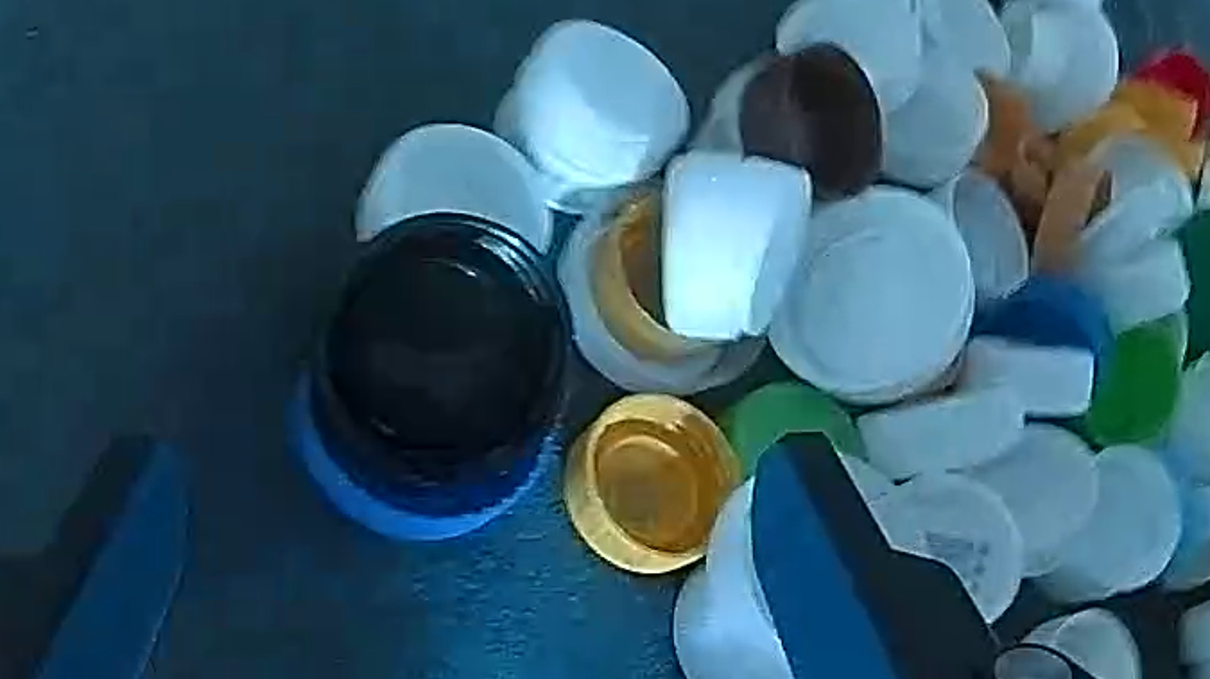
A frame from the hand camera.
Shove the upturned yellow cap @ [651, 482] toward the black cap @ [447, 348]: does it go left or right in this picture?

Left

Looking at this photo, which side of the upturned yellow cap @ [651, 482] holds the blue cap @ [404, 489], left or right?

Left

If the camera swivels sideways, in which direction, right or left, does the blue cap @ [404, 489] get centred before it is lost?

Left

